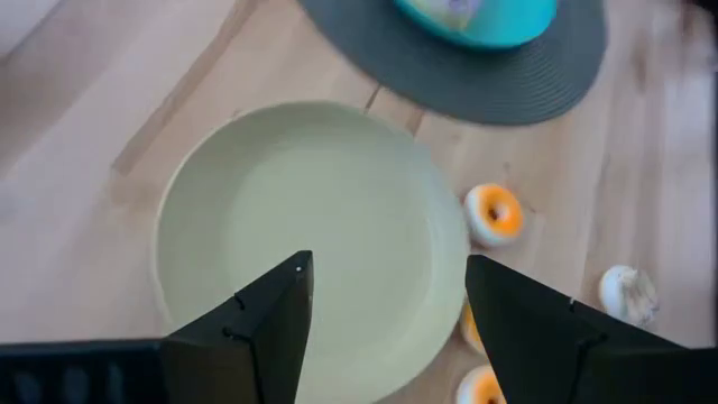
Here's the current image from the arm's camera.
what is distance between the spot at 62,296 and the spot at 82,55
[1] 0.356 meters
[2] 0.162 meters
[2] 0.162 meters
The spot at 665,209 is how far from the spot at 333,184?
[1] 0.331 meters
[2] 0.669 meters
[1] 0.331 meters
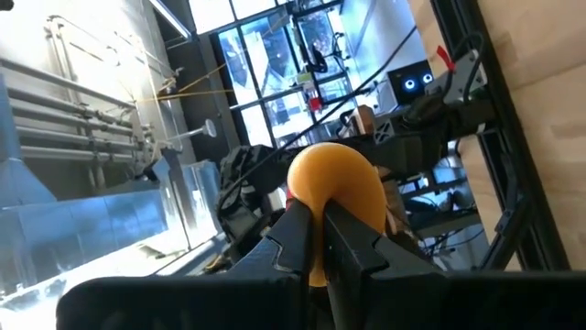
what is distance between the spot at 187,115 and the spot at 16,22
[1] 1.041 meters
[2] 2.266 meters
[2] 2.266 meters
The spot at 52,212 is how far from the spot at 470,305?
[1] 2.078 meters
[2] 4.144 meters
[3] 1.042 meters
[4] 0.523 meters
[1] 2.078 meters
